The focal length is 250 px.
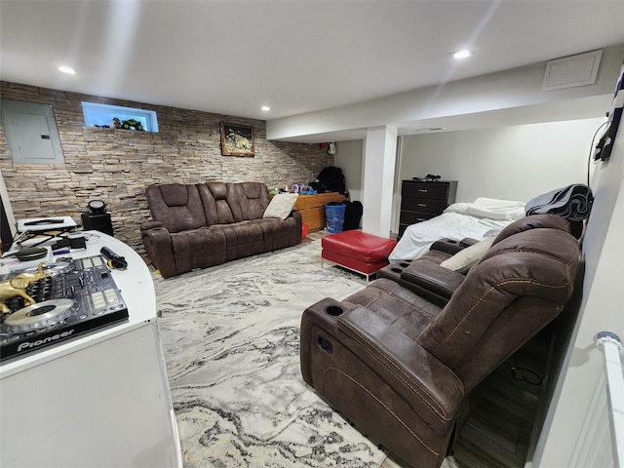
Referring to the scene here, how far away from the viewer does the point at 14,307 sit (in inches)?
32.0

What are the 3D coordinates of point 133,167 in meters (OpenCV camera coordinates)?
(-2.49, -0.93, 3.51)

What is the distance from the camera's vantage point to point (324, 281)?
3.07 meters

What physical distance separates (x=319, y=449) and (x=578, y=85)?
10.5 feet

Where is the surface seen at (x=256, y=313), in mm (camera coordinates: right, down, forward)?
(-519, 748, 2375)

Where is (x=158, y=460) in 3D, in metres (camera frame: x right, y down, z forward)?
(-0.58, 0.86, 0.95)

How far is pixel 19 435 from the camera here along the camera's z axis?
667 mm

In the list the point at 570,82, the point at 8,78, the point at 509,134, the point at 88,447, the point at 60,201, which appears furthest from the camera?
the point at 509,134

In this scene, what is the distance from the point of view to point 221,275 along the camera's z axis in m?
3.22

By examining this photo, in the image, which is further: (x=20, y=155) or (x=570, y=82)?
(x=20, y=155)

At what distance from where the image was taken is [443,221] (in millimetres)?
3469

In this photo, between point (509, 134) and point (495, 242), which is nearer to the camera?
point (495, 242)

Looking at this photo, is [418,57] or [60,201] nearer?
[418,57]

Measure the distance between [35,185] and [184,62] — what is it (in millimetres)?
2369

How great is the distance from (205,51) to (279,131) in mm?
2769

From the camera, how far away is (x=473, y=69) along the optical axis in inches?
90.9

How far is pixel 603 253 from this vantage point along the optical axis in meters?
0.70

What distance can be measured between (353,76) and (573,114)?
2464 millimetres

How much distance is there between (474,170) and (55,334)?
528 centimetres

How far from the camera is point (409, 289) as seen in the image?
6.07ft

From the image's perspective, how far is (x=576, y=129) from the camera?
3477mm

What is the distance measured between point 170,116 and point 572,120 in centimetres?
560

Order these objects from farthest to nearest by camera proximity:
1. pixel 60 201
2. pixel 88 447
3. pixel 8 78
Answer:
pixel 60 201
pixel 8 78
pixel 88 447
